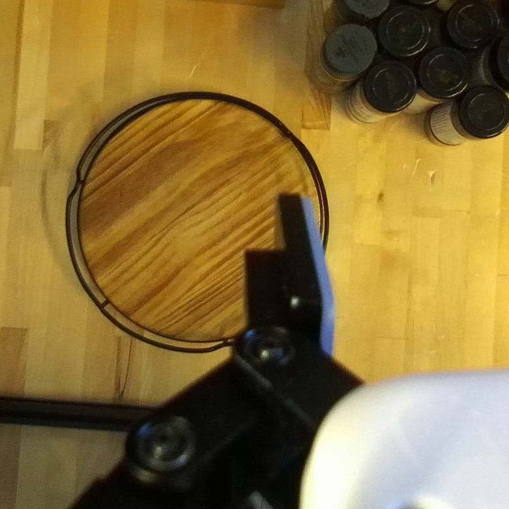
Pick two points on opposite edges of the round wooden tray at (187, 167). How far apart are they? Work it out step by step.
Physical size ≈ 24.4 cm
Edge pixels: (99, 307), (274, 117)
Apparent size = √((274 − 99)² + (307 − 117)²) = 258 px
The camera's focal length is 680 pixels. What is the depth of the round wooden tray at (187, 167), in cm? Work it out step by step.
Distance from the camera = focal length × physical size / apparent size = 680 × 24.4 / 258 = 64.3 cm
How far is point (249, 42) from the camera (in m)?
0.676
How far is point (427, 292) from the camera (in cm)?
66.7
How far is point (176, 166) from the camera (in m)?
0.648
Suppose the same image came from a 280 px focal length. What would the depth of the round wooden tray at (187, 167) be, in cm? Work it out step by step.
Distance from the camera = focal length × physical size / apparent size = 280 × 24.4 / 258 = 26.5 cm
